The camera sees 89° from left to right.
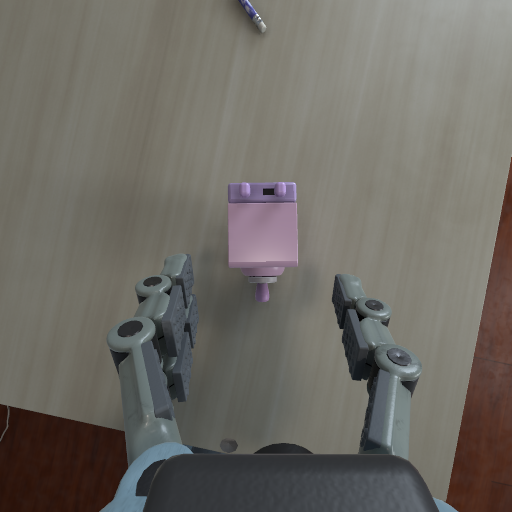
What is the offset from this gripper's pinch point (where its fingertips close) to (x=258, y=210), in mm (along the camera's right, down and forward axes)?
(-3, -51, 27)

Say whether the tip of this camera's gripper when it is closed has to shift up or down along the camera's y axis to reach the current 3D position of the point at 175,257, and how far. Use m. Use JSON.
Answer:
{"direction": "up", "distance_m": 0.020}

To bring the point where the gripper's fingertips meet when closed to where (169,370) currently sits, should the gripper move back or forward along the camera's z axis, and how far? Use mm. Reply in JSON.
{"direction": "back", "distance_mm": 40}

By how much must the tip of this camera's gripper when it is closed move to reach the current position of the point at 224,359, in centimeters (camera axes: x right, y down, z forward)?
(-3.4, 7.7, 10.0)

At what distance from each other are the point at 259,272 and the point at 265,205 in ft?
0.148

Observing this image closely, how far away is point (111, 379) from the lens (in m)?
0.244

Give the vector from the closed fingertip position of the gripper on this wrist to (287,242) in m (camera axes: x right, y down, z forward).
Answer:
(0.016, -0.030, 0.026)

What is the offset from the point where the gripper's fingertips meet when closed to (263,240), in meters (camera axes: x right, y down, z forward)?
(0.000, -0.031, 0.027)

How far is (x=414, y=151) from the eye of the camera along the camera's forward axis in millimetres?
248

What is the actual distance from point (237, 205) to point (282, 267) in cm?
5.3

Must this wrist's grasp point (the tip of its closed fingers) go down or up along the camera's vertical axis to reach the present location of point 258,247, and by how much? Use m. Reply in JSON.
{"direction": "up", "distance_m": 0.027}

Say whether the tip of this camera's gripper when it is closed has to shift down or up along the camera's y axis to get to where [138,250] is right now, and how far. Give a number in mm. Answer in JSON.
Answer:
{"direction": "up", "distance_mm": 26}

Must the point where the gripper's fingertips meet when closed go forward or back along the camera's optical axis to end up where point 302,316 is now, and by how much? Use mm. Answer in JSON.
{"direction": "forward", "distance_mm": 101}

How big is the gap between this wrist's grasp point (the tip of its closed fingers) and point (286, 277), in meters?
0.105

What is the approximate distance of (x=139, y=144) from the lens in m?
0.250

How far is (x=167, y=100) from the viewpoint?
0.823 ft

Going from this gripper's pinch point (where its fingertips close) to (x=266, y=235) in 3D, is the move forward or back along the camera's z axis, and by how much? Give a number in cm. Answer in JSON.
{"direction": "forward", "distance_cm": 2.7}

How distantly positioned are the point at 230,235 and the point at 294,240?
4.2 cm

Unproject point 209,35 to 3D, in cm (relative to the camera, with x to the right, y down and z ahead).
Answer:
(-4.5, -21.5, 25.2)

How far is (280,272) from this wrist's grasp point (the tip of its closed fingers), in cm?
4.2
